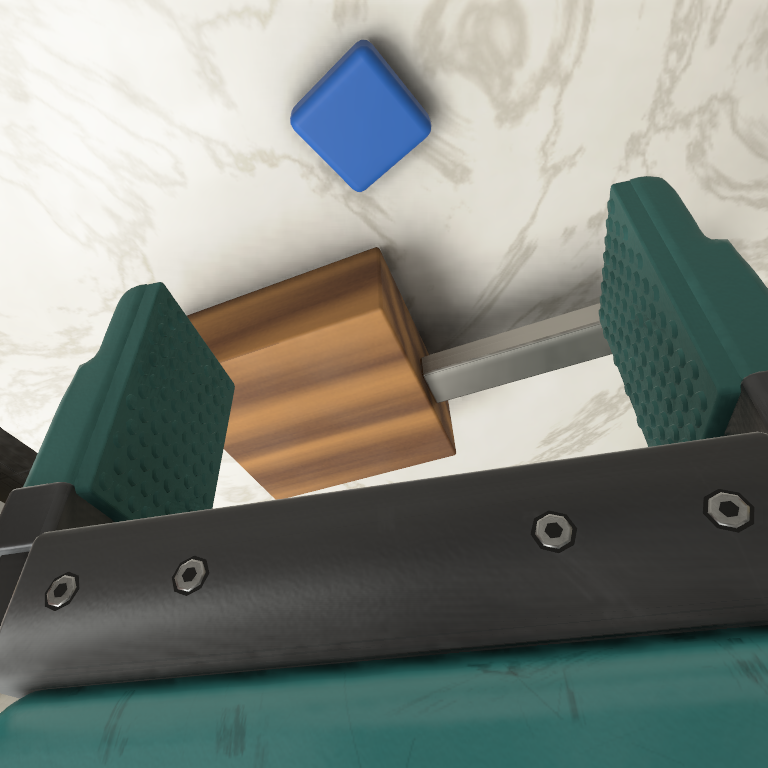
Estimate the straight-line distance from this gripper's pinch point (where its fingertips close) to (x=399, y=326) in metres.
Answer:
0.187

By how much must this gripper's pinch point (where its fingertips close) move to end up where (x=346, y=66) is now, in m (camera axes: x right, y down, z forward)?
(-0.018, -0.118, 0.112)

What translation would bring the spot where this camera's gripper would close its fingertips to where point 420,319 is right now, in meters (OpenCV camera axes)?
(0.022, -0.023, 0.239)

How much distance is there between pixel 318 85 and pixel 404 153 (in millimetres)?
49

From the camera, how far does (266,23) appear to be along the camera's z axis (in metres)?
0.243

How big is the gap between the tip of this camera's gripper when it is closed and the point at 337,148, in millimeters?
166

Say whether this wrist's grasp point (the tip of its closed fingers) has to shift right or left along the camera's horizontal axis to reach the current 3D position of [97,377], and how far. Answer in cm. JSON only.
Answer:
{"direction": "left", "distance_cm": 5.6}

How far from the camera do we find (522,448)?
47.8 centimetres

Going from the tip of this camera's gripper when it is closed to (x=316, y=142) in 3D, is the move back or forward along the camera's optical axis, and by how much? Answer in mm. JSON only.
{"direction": "forward", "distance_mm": 134}

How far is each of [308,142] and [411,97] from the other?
0.052 metres

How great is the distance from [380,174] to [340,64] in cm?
5.1

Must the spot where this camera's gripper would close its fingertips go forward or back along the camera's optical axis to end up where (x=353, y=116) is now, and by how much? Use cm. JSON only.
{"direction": "forward", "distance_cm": 12.6}

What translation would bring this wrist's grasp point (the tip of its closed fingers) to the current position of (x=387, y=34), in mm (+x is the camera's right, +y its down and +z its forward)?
(0, -135, 118)

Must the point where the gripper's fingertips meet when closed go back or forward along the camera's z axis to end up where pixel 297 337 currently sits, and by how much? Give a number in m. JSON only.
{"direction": "forward", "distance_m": 0.169}

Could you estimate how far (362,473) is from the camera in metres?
0.394

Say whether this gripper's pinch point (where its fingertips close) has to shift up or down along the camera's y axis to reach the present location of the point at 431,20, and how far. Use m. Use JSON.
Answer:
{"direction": "up", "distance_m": 0.140}

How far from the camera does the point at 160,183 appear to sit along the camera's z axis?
29.4 cm

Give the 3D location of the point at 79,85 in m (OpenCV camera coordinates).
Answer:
(-0.140, -0.138, 0.258)

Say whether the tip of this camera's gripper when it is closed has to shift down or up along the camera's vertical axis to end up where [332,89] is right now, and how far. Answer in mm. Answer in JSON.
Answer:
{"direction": "up", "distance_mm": 111}

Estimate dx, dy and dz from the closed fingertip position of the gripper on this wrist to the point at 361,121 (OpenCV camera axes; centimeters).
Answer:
(-1.2, -10.1, 12.8)
